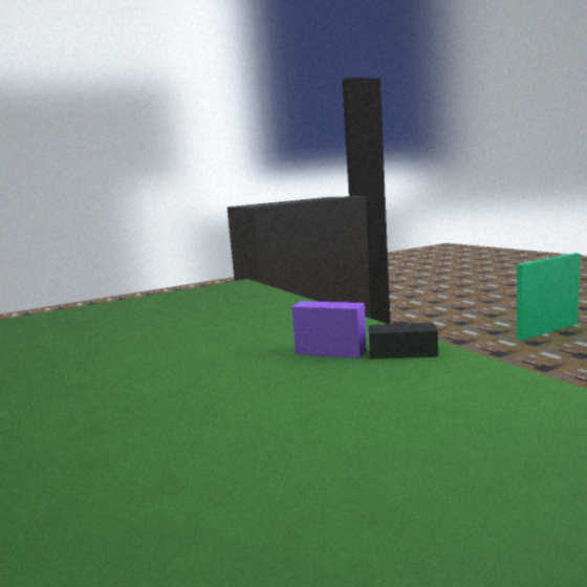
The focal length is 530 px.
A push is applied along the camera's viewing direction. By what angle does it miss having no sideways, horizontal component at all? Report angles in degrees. 78°.
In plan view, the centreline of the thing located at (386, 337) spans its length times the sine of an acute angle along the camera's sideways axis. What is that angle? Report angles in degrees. 82°.
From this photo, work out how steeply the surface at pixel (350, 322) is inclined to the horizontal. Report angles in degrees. 90°.
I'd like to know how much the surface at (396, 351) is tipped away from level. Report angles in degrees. 90°.
